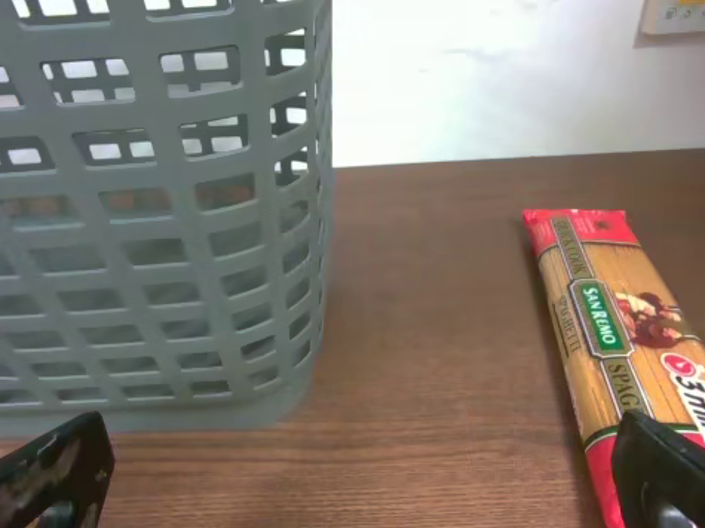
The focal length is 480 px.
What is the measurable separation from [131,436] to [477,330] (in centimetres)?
23.7

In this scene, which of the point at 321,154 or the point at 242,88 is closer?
the point at 242,88

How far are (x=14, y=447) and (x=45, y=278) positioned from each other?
0.15m

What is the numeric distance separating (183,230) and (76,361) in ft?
0.35

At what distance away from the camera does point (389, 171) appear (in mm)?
591

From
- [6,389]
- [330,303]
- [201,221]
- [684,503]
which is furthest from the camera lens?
[330,303]

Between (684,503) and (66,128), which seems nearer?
(684,503)

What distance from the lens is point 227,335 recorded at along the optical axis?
0.24 meters

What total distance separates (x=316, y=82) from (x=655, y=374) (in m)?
0.24

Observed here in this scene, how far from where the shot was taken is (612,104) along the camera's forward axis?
0.57m

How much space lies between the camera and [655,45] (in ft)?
1.74

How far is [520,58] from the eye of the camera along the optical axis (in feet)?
1.78

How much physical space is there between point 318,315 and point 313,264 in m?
0.05

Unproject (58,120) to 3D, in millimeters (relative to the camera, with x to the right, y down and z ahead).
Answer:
(-97, -47, 160)

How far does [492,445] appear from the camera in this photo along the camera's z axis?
270 mm

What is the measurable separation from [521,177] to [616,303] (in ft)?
0.90

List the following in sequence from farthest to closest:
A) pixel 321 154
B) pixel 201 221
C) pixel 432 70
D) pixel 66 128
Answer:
pixel 432 70, pixel 321 154, pixel 201 221, pixel 66 128

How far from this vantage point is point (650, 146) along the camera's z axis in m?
0.60

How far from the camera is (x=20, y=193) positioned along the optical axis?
0.18 meters

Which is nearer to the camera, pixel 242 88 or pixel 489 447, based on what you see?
pixel 242 88

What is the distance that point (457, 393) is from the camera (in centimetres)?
30.2

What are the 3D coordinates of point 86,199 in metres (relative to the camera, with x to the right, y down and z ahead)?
(-0.098, -0.024, 0.180)

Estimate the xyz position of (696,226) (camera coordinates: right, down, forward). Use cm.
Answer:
(33.1, -3.6, 44.9)
